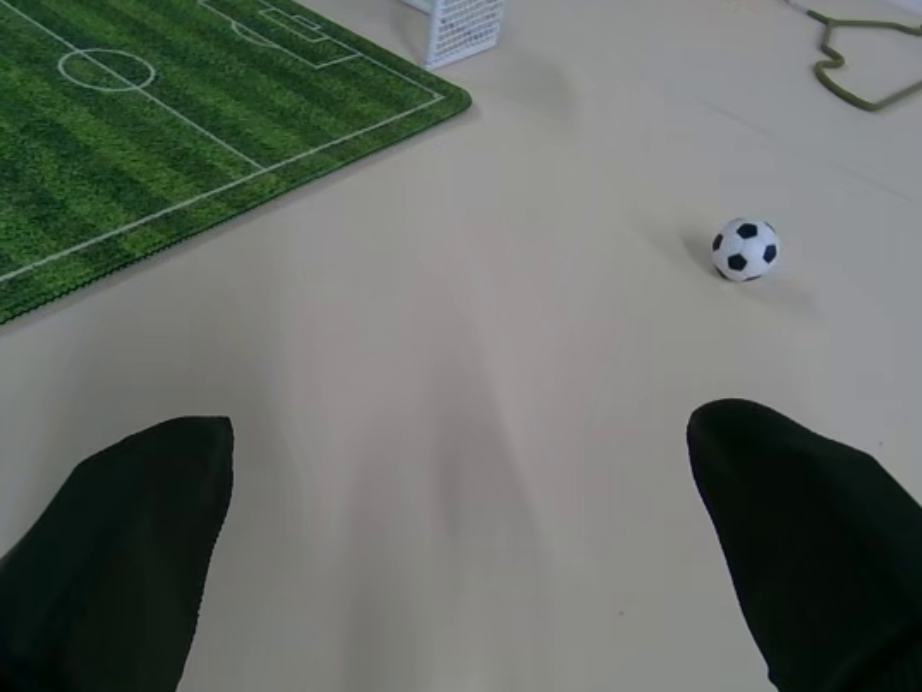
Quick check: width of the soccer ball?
2.5 cm.
